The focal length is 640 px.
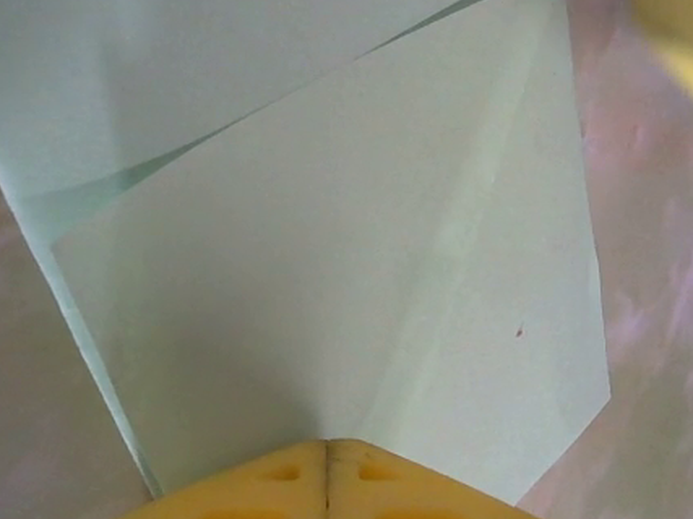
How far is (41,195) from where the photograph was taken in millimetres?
64

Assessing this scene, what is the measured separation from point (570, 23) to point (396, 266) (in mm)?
58

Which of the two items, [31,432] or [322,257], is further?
[322,257]

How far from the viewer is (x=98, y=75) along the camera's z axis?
0.07 metres

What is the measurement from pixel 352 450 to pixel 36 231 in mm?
49

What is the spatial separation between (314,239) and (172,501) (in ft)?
0.12

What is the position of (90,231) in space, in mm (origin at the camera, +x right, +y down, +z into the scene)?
(-28, -3, 68)

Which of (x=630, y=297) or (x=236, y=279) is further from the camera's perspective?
(x=630, y=297)

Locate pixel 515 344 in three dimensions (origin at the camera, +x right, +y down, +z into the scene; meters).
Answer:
(0.032, 0.016, 0.124)

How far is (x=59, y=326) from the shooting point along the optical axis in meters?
0.07

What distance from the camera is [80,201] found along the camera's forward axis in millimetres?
66

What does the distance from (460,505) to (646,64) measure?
0.353 feet

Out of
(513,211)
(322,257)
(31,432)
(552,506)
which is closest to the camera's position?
(31,432)

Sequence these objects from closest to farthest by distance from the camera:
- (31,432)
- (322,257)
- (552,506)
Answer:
(31,432)
(322,257)
(552,506)

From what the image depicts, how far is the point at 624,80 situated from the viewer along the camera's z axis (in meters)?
0.13

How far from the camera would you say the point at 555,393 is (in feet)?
0.45

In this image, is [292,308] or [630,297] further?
[630,297]

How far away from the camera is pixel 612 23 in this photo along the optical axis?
0.13 metres

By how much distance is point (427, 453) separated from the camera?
0.11 metres

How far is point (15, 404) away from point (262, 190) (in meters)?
0.04

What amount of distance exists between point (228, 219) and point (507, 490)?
8.8 cm

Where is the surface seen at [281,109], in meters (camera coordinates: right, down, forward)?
(-0.008, -0.019, 0.080)

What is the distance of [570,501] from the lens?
151 millimetres
